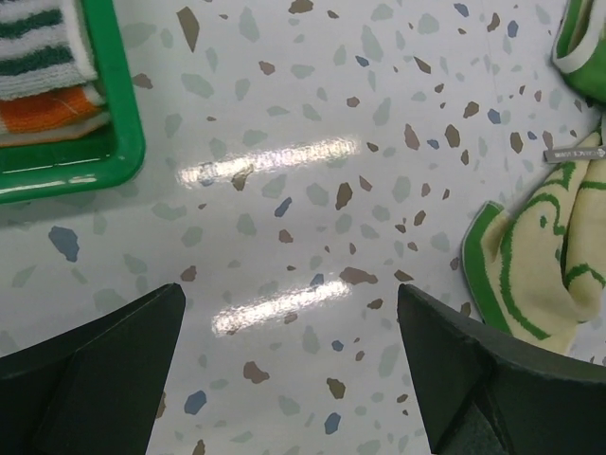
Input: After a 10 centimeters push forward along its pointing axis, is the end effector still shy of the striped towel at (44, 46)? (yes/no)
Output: No.
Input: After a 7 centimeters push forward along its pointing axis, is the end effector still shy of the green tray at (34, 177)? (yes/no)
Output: No.
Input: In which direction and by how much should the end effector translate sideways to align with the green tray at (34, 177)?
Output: Close to 10.4 centimeters left.
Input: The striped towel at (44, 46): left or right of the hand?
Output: Left, judging by the image.
